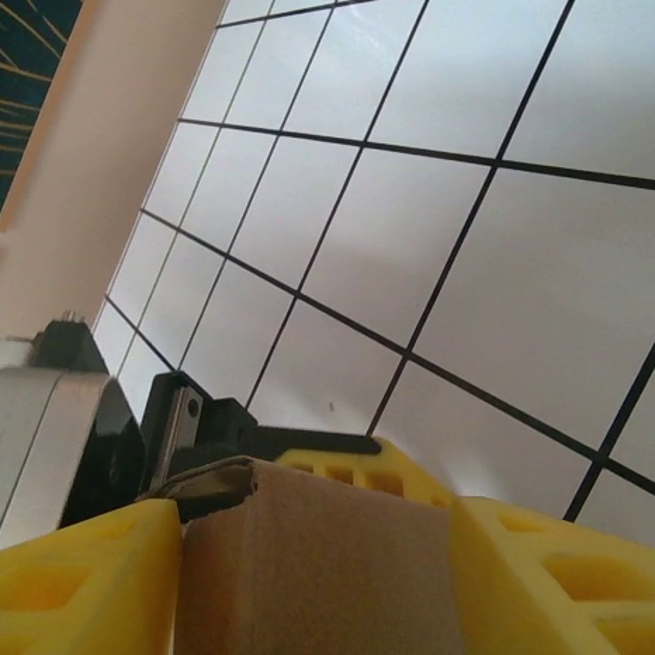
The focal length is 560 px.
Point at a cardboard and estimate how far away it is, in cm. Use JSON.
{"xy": [311, 564], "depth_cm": 8.4}
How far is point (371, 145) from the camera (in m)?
0.33
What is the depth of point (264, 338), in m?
0.36
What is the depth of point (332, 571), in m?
0.09
